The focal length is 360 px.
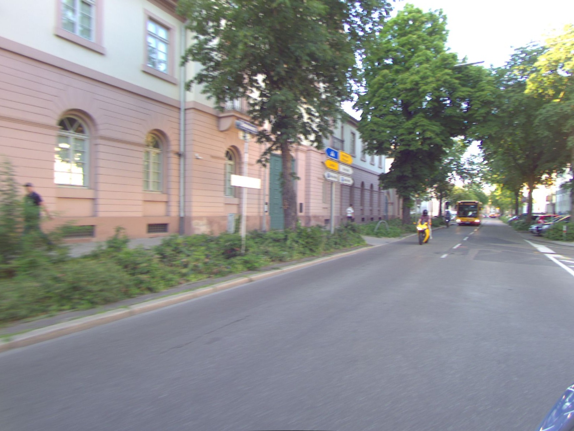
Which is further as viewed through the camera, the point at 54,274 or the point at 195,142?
the point at 195,142

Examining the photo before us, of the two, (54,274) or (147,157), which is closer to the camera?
(54,274)

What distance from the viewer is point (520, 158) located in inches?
1292

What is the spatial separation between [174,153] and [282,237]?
6.41 m

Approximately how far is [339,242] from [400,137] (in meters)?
15.1

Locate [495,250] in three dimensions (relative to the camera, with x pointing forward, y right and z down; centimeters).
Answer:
(1403, 831, 134)

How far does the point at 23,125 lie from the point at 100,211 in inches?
129

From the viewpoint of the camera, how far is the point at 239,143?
1766 cm

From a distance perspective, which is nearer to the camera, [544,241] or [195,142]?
[195,142]

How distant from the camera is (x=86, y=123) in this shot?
12031 mm

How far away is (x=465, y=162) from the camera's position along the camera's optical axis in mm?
47681

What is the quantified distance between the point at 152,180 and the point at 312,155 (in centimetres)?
1253

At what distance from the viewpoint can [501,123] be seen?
24481mm

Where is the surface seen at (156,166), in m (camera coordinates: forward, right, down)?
(14.73, -5.34, -1.93)

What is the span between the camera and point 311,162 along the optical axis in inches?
963

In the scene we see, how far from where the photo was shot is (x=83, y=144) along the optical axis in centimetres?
1210

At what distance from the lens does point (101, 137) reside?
39.7 ft

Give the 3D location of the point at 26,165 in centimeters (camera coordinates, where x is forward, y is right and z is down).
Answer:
(1025, -740, -138)

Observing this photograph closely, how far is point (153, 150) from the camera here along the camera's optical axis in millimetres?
14429

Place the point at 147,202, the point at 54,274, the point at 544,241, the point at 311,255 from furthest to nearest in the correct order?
the point at 544,241
the point at 147,202
the point at 311,255
the point at 54,274

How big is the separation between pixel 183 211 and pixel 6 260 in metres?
8.41

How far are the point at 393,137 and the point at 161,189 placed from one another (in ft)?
50.9

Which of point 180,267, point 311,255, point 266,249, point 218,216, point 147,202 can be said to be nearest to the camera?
point 180,267
